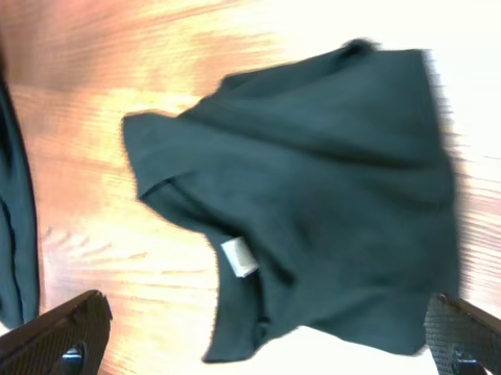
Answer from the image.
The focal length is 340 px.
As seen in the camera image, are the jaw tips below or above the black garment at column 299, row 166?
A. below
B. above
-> A
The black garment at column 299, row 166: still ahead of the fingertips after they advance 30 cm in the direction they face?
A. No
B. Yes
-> A
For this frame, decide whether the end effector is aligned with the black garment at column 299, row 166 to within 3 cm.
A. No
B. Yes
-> B
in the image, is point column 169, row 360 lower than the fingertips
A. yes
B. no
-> A
